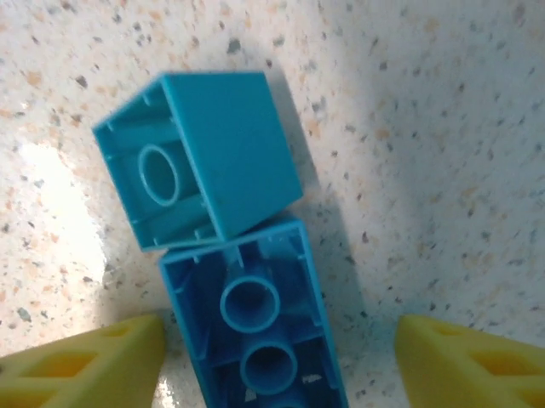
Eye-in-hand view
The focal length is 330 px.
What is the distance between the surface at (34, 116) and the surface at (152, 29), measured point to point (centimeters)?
Roughly 3.8 centimeters.
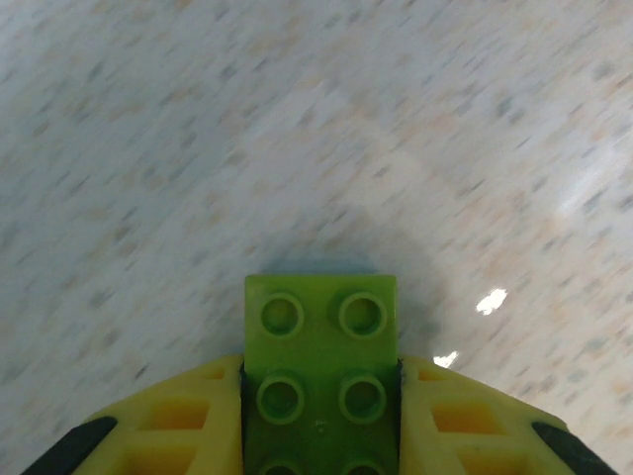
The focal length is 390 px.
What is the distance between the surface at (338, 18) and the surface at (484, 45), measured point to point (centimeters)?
Roughly 3.9 centimeters.
